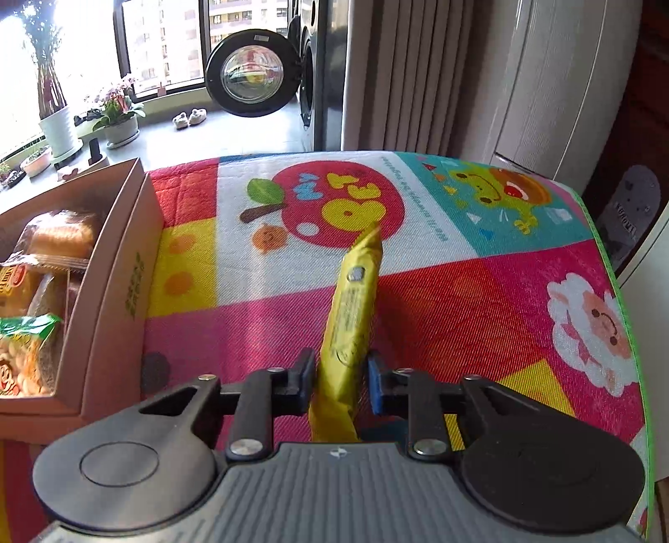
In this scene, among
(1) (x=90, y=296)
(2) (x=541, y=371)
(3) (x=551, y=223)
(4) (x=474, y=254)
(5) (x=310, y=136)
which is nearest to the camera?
(1) (x=90, y=296)

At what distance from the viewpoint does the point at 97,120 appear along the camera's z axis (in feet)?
5.531

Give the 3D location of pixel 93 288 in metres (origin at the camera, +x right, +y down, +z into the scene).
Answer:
(-0.125, 0.003, 0.124)

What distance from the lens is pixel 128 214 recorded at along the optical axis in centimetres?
17.4

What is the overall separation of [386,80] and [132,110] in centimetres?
199.6

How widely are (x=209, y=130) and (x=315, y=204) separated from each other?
1.874 meters

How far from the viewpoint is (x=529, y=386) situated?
0.163 m

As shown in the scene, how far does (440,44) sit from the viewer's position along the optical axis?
0.524 m

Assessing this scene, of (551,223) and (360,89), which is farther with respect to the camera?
(360,89)

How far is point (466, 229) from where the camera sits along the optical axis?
0.850 feet

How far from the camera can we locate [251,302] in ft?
0.652

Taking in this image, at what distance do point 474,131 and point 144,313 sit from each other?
0.738 metres

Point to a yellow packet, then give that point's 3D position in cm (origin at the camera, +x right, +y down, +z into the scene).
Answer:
(353, 309), at (0.6, 1.1, 12.7)

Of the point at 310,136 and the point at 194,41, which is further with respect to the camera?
the point at 194,41

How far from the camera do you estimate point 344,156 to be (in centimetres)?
33.1

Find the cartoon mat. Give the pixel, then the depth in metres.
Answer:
(481,293), 0.211 metres

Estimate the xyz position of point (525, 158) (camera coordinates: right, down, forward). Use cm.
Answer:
(38.0, -25.1, 51.5)

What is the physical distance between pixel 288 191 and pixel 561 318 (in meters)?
0.260

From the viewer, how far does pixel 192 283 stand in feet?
0.676
